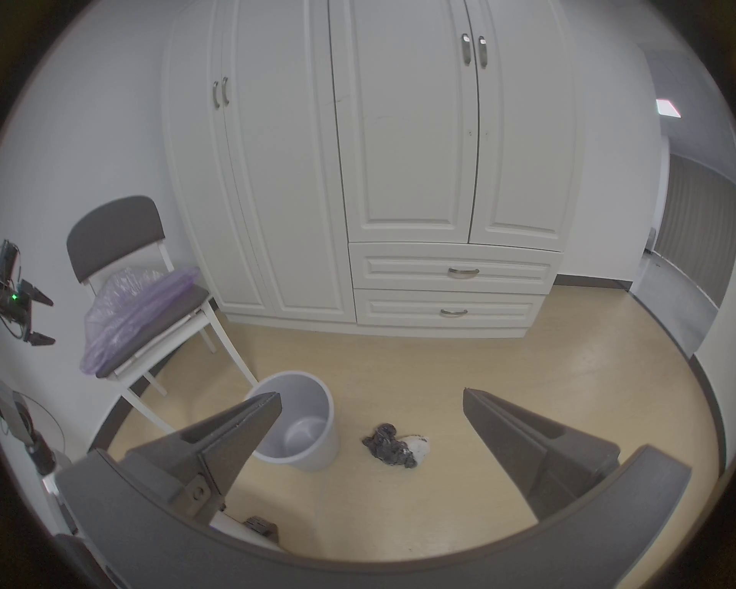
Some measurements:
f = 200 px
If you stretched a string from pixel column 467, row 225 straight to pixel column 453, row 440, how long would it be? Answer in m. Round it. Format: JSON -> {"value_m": 0.67}
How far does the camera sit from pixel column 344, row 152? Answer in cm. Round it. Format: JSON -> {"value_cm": 50}
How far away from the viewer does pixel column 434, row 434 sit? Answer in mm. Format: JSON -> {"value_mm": 521}
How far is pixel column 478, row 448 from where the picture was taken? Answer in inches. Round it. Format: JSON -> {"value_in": 18}
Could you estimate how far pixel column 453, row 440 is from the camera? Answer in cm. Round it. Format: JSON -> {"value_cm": 50}
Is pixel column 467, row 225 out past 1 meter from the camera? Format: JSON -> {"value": false}
